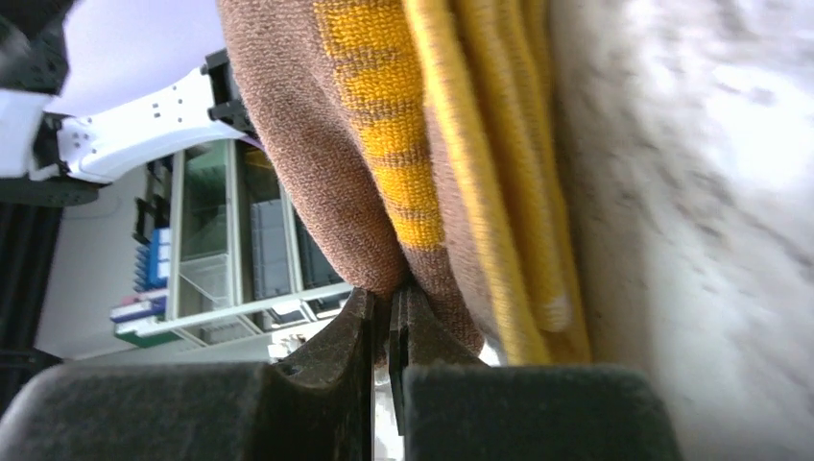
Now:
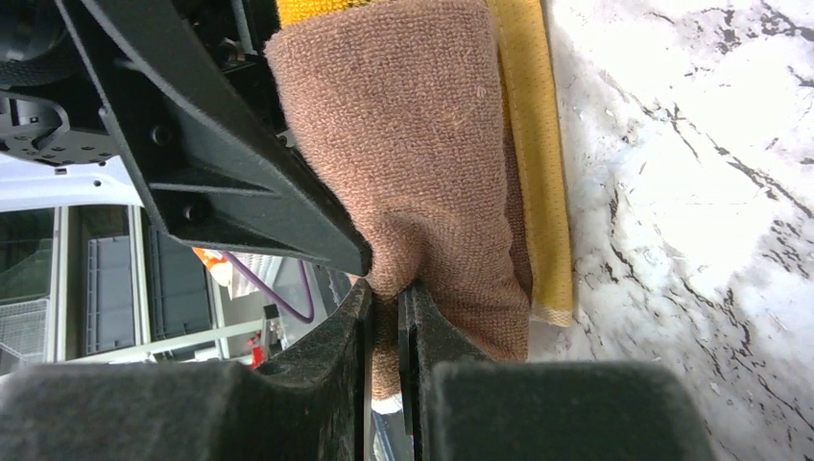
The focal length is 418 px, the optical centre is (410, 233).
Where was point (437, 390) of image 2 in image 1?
on the gripper
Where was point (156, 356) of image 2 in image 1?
[309, 303]
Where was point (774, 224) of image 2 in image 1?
out of view
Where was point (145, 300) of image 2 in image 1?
[297, 254]
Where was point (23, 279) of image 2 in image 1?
[210, 238]
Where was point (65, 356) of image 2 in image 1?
[242, 300]
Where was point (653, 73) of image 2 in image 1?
out of view
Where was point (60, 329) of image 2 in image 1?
[237, 279]
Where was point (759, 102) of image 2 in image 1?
out of view
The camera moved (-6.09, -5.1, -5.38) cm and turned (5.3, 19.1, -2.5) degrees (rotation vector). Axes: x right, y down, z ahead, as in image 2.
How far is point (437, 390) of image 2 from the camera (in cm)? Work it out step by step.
Match in image 1: it moves with the camera, so can't triangulate
Depth: about 3.4 cm
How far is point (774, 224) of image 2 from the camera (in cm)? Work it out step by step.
Match in image 1: out of view, so can't triangulate
Depth: about 9.1 cm
